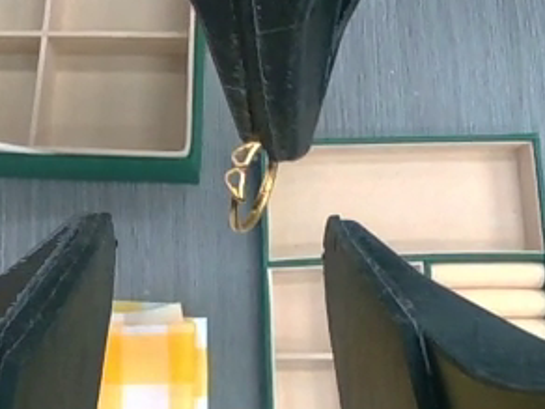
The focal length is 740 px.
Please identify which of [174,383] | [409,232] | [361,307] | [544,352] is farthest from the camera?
[409,232]

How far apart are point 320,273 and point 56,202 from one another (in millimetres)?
152

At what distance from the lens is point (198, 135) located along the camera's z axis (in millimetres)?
384

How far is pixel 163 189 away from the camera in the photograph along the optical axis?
0.415 metres

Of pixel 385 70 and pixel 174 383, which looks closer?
pixel 174 383

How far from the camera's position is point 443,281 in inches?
15.63

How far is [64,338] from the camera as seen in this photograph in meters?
0.103

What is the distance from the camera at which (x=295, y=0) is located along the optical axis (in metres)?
0.116

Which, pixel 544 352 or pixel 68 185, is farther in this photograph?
pixel 68 185

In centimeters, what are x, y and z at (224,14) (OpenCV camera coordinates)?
(-0.8, -3.3, 12.5)

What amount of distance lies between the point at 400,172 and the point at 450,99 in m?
0.055

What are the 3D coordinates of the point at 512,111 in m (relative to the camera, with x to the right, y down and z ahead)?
(0.140, -0.055, 0.434)

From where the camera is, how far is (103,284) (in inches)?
5.45

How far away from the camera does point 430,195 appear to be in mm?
419

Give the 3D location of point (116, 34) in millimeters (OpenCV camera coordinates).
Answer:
(-84, -92, 387)

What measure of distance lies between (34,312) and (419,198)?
345 millimetres

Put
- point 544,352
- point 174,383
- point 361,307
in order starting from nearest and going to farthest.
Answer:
point 544,352
point 361,307
point 174,383

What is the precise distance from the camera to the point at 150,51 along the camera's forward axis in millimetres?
411

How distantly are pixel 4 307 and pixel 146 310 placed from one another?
0.307 meters

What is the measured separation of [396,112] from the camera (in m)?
0.429

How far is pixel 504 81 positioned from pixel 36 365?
39.6cm

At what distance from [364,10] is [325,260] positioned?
31.9 cm

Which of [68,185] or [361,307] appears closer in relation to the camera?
[361,307]
